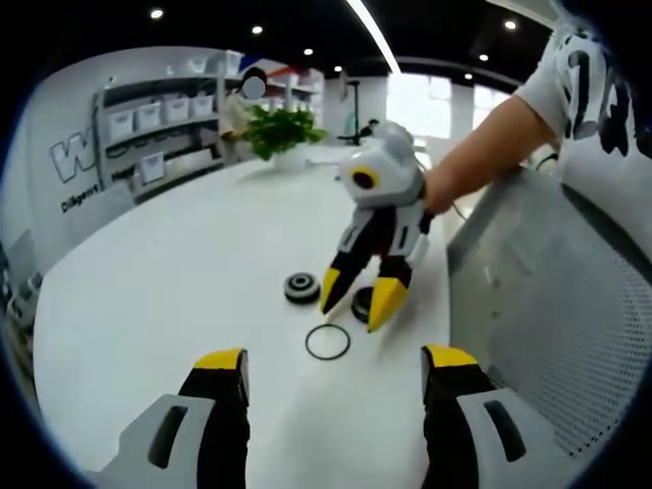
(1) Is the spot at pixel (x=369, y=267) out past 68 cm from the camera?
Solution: no
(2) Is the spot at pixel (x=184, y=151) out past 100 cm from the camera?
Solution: yes
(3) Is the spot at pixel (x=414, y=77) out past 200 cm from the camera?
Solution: yes
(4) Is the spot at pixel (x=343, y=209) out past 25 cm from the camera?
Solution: yes
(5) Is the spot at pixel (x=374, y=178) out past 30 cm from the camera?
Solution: no
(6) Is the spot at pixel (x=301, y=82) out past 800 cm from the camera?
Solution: no
